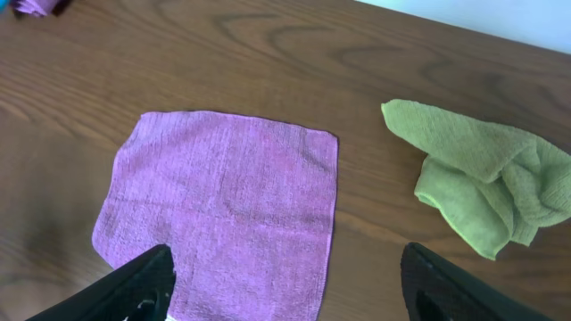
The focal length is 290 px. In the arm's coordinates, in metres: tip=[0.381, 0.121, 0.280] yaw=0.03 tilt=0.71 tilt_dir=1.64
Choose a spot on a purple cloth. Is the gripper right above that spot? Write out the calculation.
Purple cloth: at (223, 191)
Where the gripper would land: (290, 249)
Error right in the image ~ -0.091 m
Error up in the image ~ 0.074 m
Image right, in the arm's axes = (cos(yaw), sin(yaw)) = (cos(0.03), sin(0.03)) = (1.000, 0.030)
Image up, in the arm's axes = (-sin(yaw), cos(yaw)) = (-0.030, 1.000)
Move = error right * image right + error up * image up = -0.091 * (1.000, 0.030) + 0.074 * (-0.030, 1.000) = (-0.093, 0.071) m
New position = tip + move = (0.381, 0.121) + (-0.093, 0.071) = (0.288, 0.192) m
Length of the move = sqrt((-0.093)**2 + 0.071**2) = 0.117 m
Lined up (within 0.02 m)? 0.117 >= 0.02, so no
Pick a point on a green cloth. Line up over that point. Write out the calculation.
Green cloth: at (494, 179)
Where the gripper would land: (290, 249)
Error right in the image ~ 0.255 m
Error up in the image ~ 0.085 m
Image right, in the arm's axes = (cos(yaw), sin(yaw)) = (cos(0.03), sin(0.03)) = (1.000, 0.030)
Image up, in the arm's axes = (-sin(yaw), cos(yaw)) = (-0.030, 1.000)
Move = error right * image right + error up * image up = 0.255 * (1.000, 0.030) + 0.085 * (-0.030, 1.000) = (0.252, 0.093) m
New position = tip + move = (0.381, 0.121) + (0.252, 0.093) = (0.633, 0.214) m
Length of the move = sqrt(0.252**2 + 0.093**2) = 0.269 m
Lined up before moving (within 0.02 m)? 0.269 >= 0.02, so no
